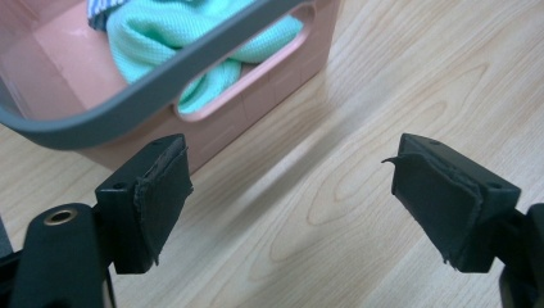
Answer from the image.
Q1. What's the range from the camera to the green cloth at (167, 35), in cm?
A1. 17.8

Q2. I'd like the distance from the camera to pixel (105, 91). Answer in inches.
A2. 8.7

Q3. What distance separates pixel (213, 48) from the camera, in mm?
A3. 112

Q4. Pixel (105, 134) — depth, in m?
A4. 0.104

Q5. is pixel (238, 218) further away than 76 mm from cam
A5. Yes

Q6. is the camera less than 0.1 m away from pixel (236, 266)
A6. No

